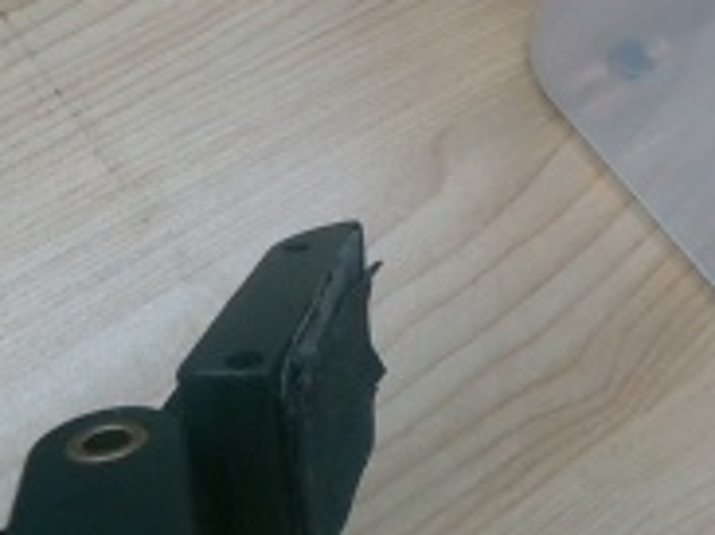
[INFO] the spot at pixel (533, 169) range from camera: 210 millimetres.
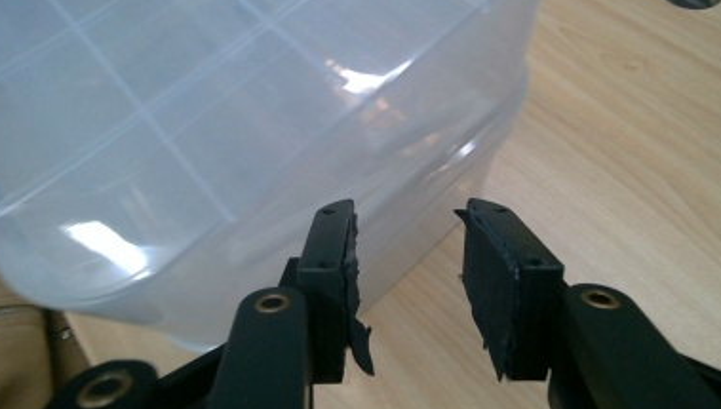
[INFO] the spot at pixel (396, 406) range from camera: 234 millimetres.
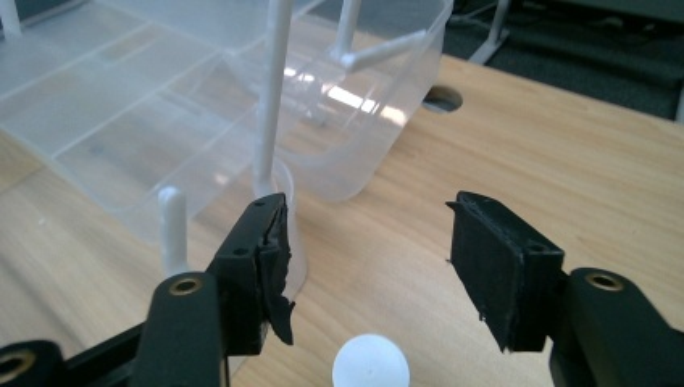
[INFO] the spot at pixel (184, 284) range from camera: 66 millimetres.
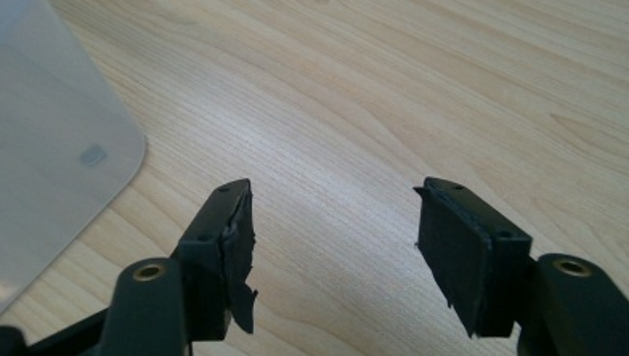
[INFO] the spot at pixel (297, 315) range from camera: 146 millimetres.
